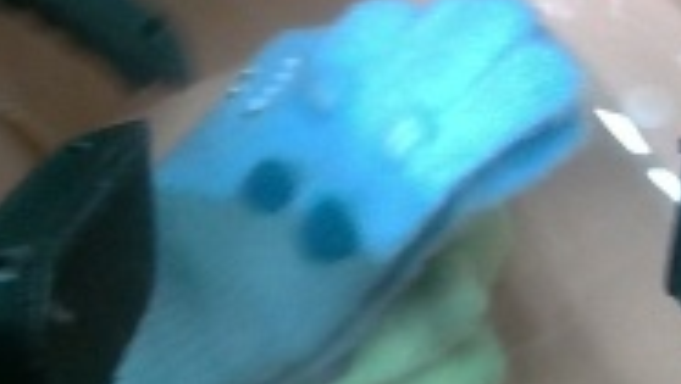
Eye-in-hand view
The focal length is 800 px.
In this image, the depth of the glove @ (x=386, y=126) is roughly 175 millimetres.
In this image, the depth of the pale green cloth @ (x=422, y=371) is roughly 195 millimetres.
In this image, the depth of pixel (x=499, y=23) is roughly 175 millimetres.
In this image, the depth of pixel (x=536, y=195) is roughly 240 millimetres.
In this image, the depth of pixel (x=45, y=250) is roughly 67 millimetres.
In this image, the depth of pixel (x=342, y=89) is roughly 186 millimetres.
